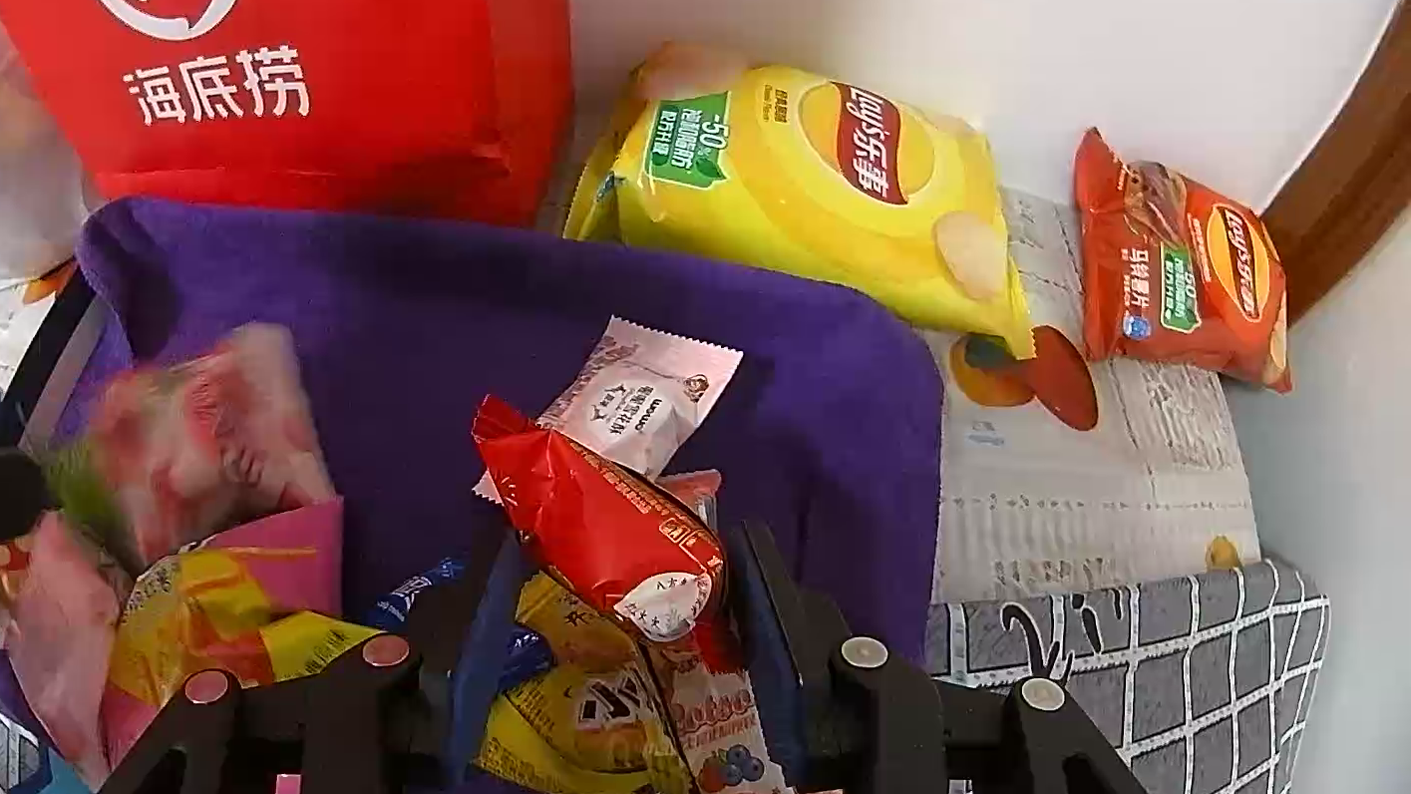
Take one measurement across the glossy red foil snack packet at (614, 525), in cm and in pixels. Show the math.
Real size ~ 2.4 cm
Endpoints: (573, 592), (643, 479)
Size in pixels = sqrt((643 - 573)**2 + (592 - 479)**2) = 133 px
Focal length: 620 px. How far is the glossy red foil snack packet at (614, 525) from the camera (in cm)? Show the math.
Depth = focal length * real size / size in pixels = 620 * 2.4 / 133 = 11.2 cm
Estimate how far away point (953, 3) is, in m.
0.206
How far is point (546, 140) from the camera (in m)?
0.228
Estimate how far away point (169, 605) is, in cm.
10.2
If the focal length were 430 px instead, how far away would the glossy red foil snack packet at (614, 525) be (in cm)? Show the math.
Depth = focal length * real size / size in pixels = 430 * 2.4 / 133 = 7.8 cm
